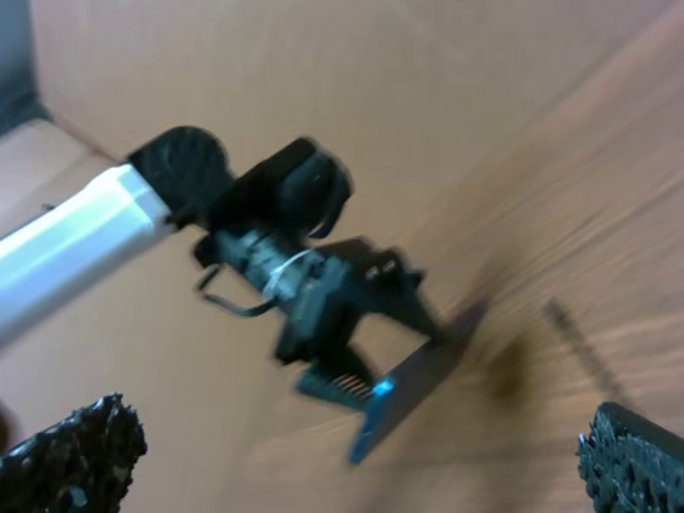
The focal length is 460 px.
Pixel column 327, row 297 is 167 mm above the table.
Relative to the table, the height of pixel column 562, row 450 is 0 mm.
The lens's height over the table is 233 mm.
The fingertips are 193 mm off the table.
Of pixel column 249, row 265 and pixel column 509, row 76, pixel column 249, row 265 is higher.
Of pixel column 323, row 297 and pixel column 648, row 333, pixel column 323, row 297 is higher.
